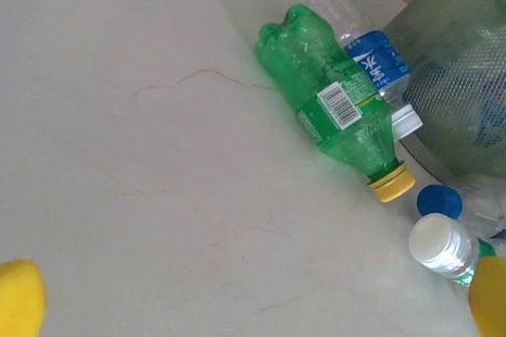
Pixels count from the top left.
**Question:** Suppose the blue-capped bottle @ (x=439, y=202) is slid to the right in the camera's view while the gripper stays still. Relative to the gripper, is the blue-capped bottle @ (x=439, y=202) moving toward it or away from it?
**Answer:** away from it

**Question:** On a round trip from its current spot to the yellow-capped green bottle @ (x=330, y=102) and back, does the gripper's return leg head left in the camera view?
**Answer:** yes

**Question:** Stitching this image onto the right end of a panorama, would the bin @ (x=488, y=70) sit nearer the stitch line than the far edge?
**Answer:** no

**Question:** To tow the blue-capped bottle @ (x=439, y=202) over to the yellow-capped green bottle @ (x=330, y=102), which way should the robot drag it, left or right?
**Answer:** left

**Question:** Cropping away the half of the image with the white-capped bottle @ (x=441, y=242), which half would be kept, left or right?
**Answer:** left

